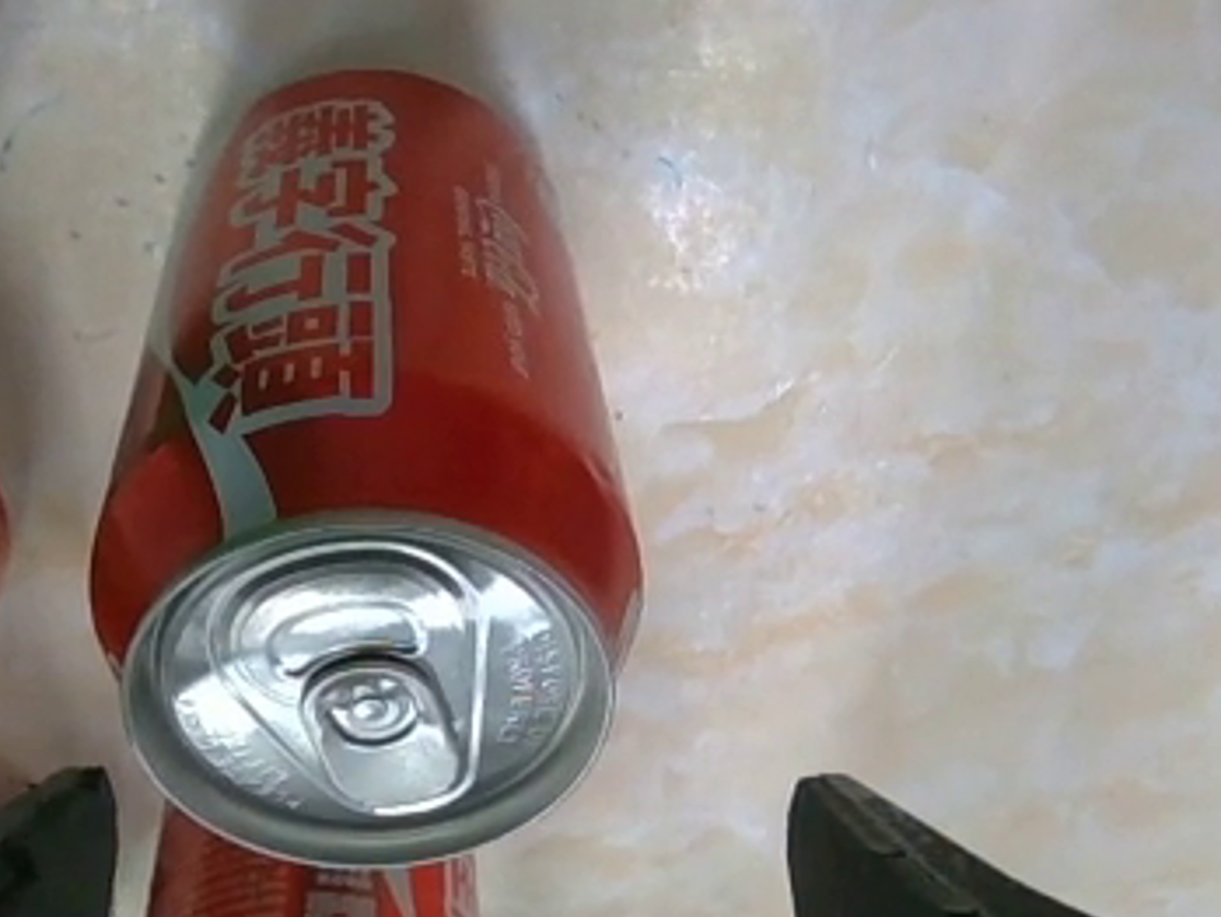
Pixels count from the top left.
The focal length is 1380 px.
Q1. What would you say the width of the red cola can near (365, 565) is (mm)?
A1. About 60 mm.

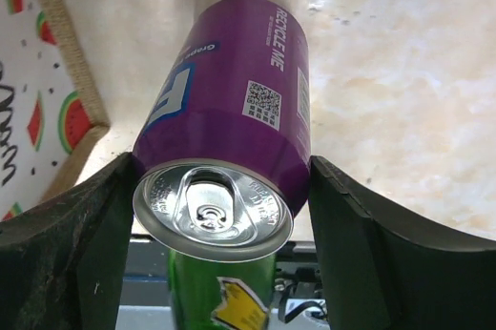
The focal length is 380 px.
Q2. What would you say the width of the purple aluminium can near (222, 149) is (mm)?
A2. About 61 mm.

